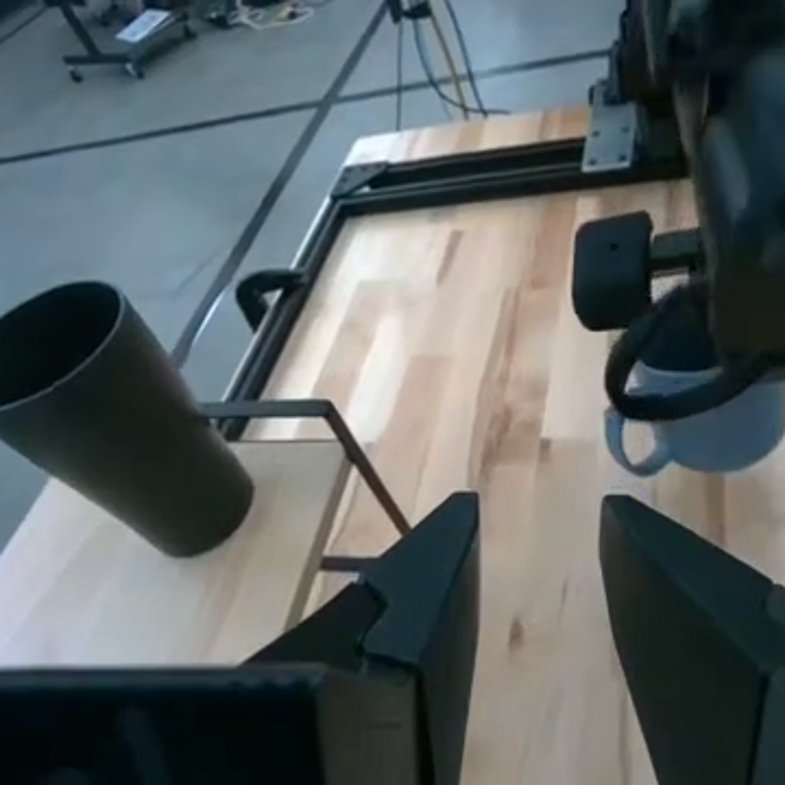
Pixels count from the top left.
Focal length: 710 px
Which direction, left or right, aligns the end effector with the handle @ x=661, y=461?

Right, as far as I can tell.

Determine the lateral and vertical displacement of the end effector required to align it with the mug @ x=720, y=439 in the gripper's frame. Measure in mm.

In the end effector's frame, pointing the fingers straight at the mug @ x=720, y=439 calls for a shift of 123 mm right and 98 mm down.

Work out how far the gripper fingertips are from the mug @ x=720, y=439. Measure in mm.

306 mm, roughly.

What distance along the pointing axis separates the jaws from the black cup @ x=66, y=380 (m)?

Around 0.155 m forward.

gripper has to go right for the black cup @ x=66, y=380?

No

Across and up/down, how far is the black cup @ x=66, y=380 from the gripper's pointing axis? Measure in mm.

The gripper should go 166 mm left and 29 mm down.

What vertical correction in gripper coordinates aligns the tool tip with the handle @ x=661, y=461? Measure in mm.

The up/down offset of the handle @ x=661, y=461 from the tool axis, in the end effector's frame, is 125 mm down.

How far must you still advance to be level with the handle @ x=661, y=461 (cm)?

29.2 cm.

